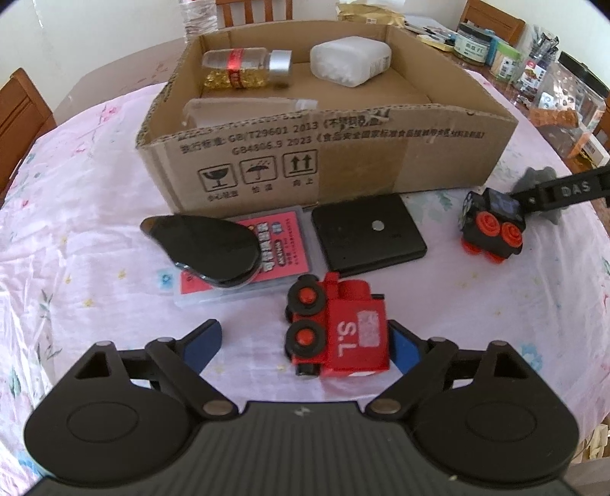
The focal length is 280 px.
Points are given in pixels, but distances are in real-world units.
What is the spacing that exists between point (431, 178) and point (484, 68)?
47.6 cm

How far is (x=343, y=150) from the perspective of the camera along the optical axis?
0.154 metres

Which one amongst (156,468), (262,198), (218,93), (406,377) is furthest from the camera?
(218,93)

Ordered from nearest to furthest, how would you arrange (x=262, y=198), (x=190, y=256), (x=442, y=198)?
(x=190, y=256), (x=262, y=198), (x=442, y=198)

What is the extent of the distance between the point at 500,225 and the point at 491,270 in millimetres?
33

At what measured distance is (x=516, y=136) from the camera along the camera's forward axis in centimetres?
26.3

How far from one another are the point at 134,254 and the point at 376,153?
17.6 centimetres

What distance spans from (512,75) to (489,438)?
623 mm

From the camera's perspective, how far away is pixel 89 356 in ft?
0.233

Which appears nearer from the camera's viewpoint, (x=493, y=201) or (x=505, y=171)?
(x=493, y=201)

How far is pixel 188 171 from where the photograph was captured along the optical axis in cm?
14.4

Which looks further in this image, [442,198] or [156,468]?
[442,198]

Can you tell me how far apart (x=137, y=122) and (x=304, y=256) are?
10.37 inches

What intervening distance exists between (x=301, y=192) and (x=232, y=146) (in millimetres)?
57

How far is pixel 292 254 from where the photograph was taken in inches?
6.63

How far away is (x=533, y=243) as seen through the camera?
0.184 m

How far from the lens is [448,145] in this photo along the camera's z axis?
0.159 meters

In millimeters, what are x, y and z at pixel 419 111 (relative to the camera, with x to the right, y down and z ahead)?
(65, -81, 134)

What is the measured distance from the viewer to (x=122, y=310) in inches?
6.22

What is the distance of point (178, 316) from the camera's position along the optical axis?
0.519 feet

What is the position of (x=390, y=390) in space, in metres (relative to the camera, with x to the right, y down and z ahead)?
(0.023, 0.035, 0.066)

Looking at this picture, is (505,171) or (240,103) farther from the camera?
(505,171)

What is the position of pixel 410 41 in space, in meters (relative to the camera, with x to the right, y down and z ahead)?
(0.126, -0.251, 0.244)
